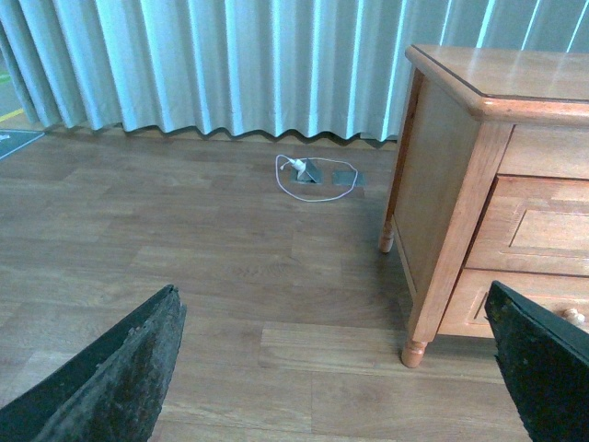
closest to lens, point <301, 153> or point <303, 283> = point <303, 283>
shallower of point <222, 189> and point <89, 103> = point <222, 189>
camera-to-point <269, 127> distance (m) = 1.73
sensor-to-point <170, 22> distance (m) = 1.48
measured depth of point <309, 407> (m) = 0.64
